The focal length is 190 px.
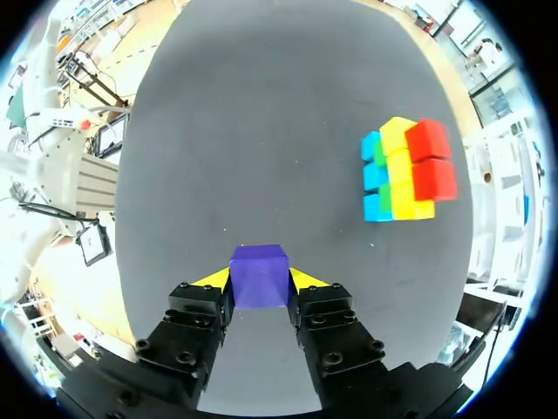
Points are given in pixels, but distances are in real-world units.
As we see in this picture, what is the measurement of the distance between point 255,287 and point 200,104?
0.744ft

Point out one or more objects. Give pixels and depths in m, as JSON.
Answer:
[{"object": "purple cube", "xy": [259, 273], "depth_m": 0.095}]

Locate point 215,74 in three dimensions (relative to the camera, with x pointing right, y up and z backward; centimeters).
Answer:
(-7.6, 18.7, -21.2)

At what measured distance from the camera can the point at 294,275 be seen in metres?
0.102

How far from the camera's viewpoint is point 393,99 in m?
0.211

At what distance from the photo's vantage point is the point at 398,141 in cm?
12.5

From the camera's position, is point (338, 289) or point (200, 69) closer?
point (338, 289)

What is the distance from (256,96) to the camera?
0.209 meters

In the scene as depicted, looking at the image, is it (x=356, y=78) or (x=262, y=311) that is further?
(x=356, y=78)

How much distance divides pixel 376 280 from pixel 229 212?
0.202 metres

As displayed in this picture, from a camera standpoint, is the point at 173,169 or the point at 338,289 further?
the point at 173,169

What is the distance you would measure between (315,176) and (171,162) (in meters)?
0.174

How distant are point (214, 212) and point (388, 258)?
225 millimetres

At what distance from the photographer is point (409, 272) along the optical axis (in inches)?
7.64

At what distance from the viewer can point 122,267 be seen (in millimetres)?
193

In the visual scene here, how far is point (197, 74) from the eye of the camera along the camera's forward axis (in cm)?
21.2

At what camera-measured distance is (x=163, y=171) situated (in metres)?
0.202

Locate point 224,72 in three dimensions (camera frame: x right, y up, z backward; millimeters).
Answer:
(-63, 191, -212)
